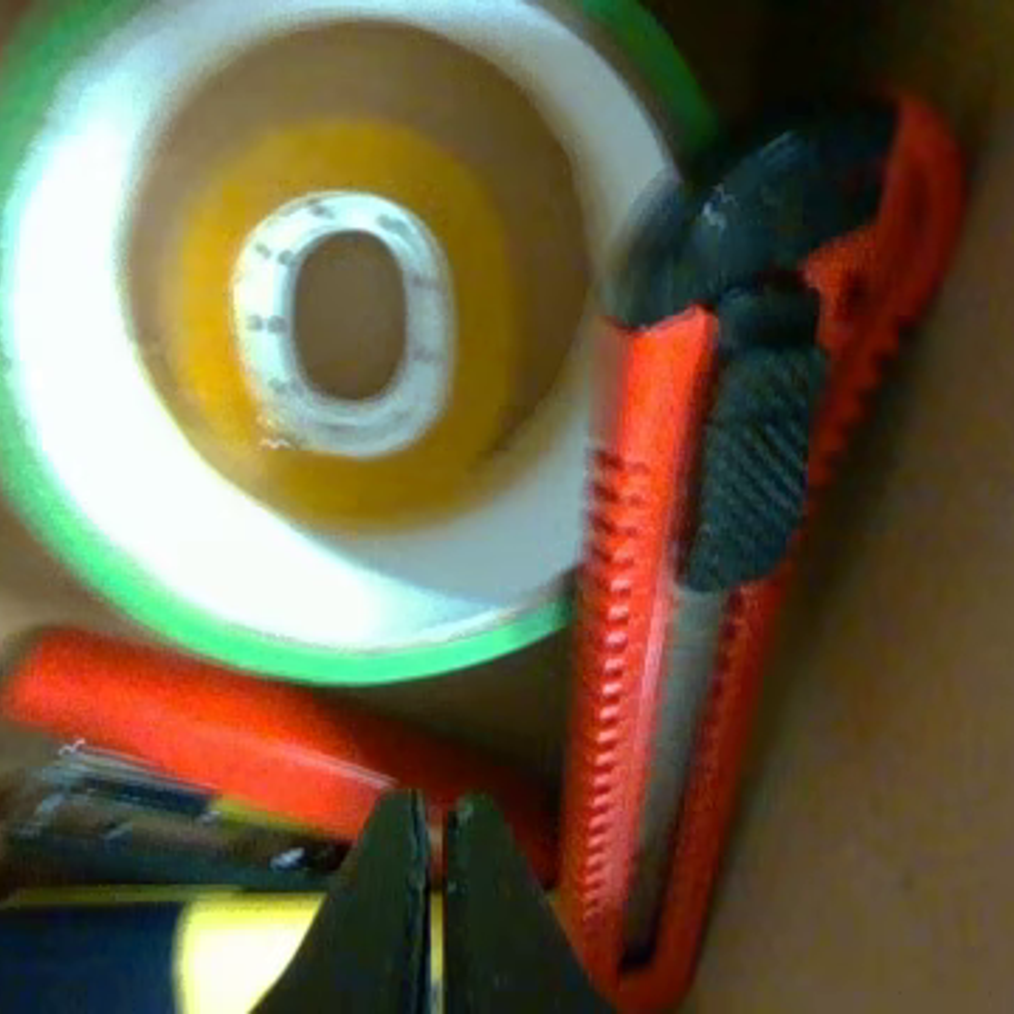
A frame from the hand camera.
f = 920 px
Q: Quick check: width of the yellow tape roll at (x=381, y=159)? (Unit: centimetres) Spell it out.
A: Five centimetres.
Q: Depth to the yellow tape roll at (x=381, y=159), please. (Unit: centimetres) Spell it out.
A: Thirteen centimetres.
